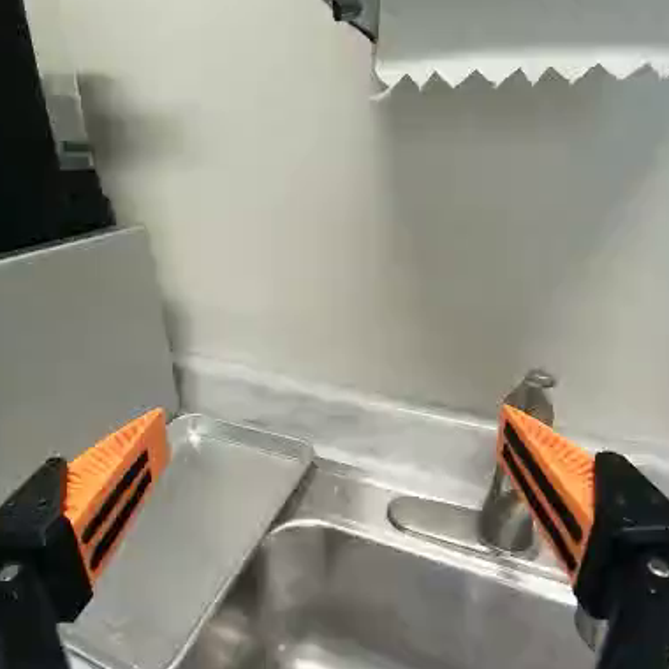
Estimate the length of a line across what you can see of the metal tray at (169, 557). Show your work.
Real size ≈ 32.5 cm
Edge pixels: (102, 667), (249, 429)
Size in pixels = √((249 − 102)² + (667 − 429)²) = 280 px
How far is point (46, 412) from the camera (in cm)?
45.7
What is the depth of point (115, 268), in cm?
51.1
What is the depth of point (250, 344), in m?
0.65
